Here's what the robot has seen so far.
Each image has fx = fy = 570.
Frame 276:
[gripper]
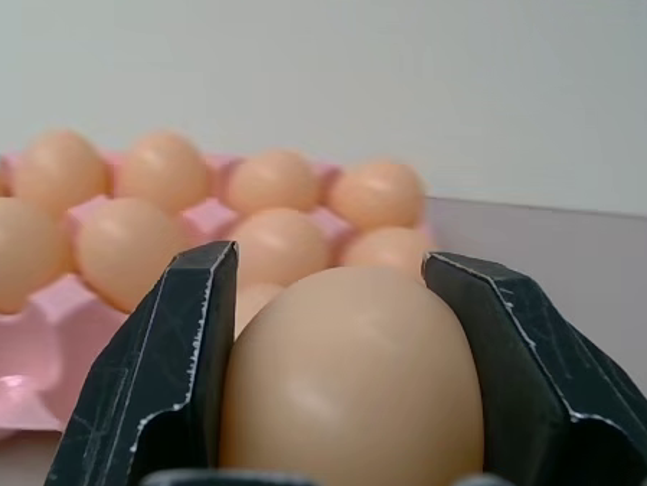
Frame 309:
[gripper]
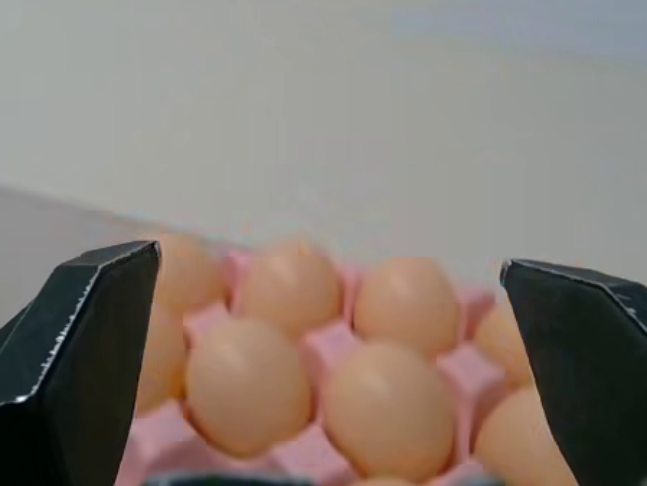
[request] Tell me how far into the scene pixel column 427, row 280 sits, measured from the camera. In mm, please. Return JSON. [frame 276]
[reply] {"estimate_mm": 98}
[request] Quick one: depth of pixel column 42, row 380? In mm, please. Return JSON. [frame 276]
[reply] {"estimate_mm": 175}
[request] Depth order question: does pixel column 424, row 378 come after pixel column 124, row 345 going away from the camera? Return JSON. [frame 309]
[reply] {"estimate": true}
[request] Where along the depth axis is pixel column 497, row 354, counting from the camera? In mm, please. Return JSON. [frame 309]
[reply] {"estimate_mm": 194}
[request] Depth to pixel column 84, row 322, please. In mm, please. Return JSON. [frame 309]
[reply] {"estimate_mm": 64}
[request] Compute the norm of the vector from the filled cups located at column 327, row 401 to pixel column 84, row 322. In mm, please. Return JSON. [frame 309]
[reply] {"estimate_mm": 116}
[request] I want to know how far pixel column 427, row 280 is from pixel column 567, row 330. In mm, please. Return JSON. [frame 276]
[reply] {"estimate_mm": 30}
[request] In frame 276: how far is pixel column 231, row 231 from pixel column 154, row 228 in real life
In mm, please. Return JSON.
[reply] {"estimate_mm": 33}
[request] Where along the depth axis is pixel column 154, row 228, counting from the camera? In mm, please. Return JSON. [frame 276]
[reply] {"estimate_mm": 197}
